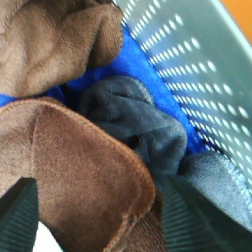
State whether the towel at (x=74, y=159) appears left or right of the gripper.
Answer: left
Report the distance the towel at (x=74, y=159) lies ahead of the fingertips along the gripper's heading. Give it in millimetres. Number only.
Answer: 46
